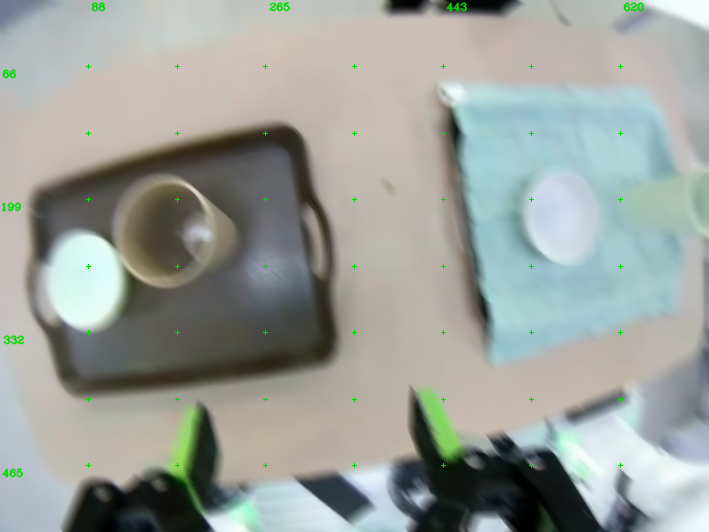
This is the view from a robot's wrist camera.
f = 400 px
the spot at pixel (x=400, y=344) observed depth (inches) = 19.4
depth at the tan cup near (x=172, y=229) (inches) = 18.0
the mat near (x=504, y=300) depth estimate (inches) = 18.8
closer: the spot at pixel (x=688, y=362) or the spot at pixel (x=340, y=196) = spot at pixel (x=340, y=196)
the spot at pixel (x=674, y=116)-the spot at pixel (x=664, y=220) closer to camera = spot at pixel (x=664, y=220)
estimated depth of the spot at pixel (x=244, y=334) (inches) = 18.7
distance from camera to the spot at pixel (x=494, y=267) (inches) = 19.0
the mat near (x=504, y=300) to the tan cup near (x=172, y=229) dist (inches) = 16.6
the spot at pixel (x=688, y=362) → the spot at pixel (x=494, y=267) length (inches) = 77.9
